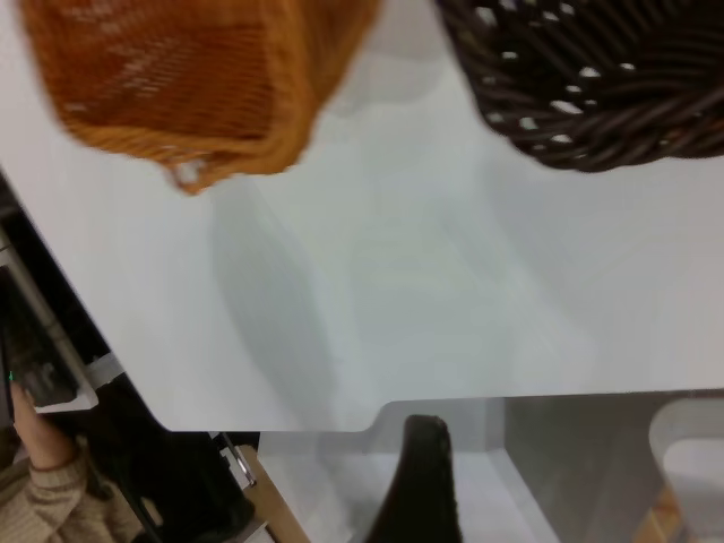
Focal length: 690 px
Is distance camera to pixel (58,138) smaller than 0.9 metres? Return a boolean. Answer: True
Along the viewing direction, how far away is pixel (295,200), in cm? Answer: About 45.9 centimetres
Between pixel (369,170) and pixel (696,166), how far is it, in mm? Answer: About 178 millimetres
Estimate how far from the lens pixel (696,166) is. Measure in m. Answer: About 0.278 metres
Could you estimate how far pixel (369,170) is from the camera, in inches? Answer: About 15.7 inches
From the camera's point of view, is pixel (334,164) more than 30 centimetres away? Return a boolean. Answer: True
